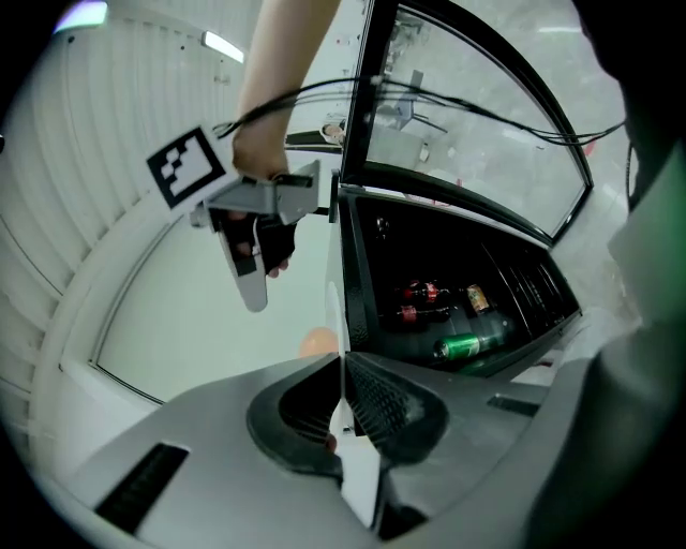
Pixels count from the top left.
I want the one farther from the camera, the point near 468,346 or the fridge near 450,291. Comparing the fridge near 450,291 and the point near 468,346, the more distant object is the fridge.
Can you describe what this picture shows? A wide-angle view past a gripper's jaws shows an open, dark cabinet with a glass door and drinks inside, while a person's hand holds another gripper nearby.
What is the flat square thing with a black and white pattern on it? It is a printed visual marker, like the ones cameras use for tracking.
How far is it from the fridge near 450,291 over to the point near 468,346? Roughly is fine. The point near 468,346 lies at a distance from the fridge near 450,291 of about 204 millimeters.
Who is nearer to the camera, point 251,357 or point 391,164? From the camera's viewpoint, the closer of point 251,357 and point 391,164 is point 391,164.
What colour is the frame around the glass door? Black
